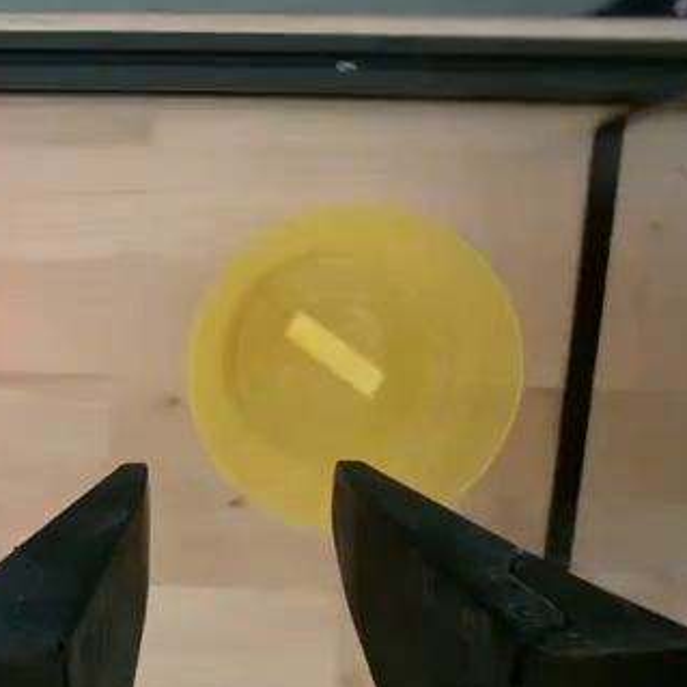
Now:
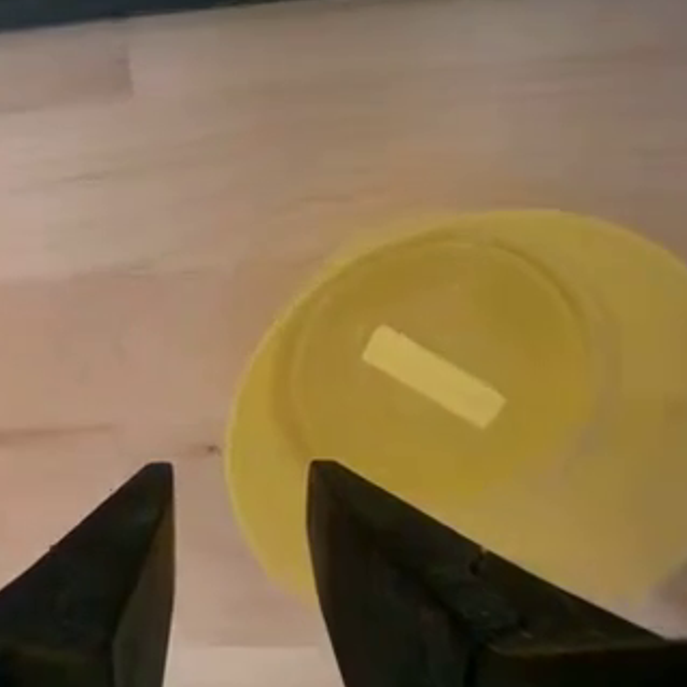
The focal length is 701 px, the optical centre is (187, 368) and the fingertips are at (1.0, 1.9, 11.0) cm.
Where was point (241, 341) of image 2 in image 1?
[201, 316]
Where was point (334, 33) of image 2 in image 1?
[280, 120]
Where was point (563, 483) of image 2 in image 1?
[426, 448]
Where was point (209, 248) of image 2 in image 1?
[186, 249]
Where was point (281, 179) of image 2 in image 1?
[238, 205]
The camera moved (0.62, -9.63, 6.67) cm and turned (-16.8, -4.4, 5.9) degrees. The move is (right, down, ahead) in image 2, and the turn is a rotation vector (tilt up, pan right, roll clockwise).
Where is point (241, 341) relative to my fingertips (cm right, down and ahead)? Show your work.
Same point in image 1: (201, 316)
Lens distortion: small
With the camera's turn undone = (201, 316) rotated by (16.8, 4.4, -5.9) degrees = (241, 94)
Shift in y = 94 - 341 = -247 px
Pixels from centre = 94 - 368 = -274 px
Depth = (focal length * move down - pixels from centre * move ahead) / shift = (701 * (-9.63) - (-274) * 6.67) / (-247) = (-6750.63 - (-1827.58)) / (-247) = -4923.05 / (-247) = 19.9 cm
Right of the camera = (x - centre x) * depth / focal length = (241 - 187) * 19.9 / 701 = 1.5 cm
Down from the camera = (y - centre y) * depth / focal length = (341 - 368) * 19.9 / 701 = -0.8 cm
From the fingertips = (right, down, depth) - fingertips = (1.5, -0.8, 19.9) - (1.0, 1.9, 11.0) = (0.5, -2.7, 8.9) cm
Is that point where the fingertips would close? no
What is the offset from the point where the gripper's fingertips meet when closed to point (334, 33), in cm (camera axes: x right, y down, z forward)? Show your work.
Same point in image 1: (280, 120)
Lens distortion: small
With the camera's turn undone = (280, 120) rotated by (16.8, 4.4, -5.9) degrees = (314, -166)
Shift in y = -166 - 33 = -199 px
Pixels from centre = -166 - 368 = -534 px
Depth = (focal length * move down - pixels from centre * move ahead) / shift = (701 * (-9.63) - (-534) * 6.67) / (-199) = (-6750.63 - (-3561.78)) / (-199) = -3188.85 / (-199) = 16.0 cm
Right of the camera = (x - centre x) * depth / focal length = (334 - 187) * 16.0 / 701 = 3.4 cm
Down from the camera = (y - centre y) * depth / focal length = (33 - 368) * 16.0 / 701 = -7.6 cm
From the fingertips = (right, down, depth) - fingertips = (3.4, -7.6, 16.0) - (1.0, 1.9, 11.0) = (2.4, -9.5, 5.0) cm
Is that point where the fingertips would close? no
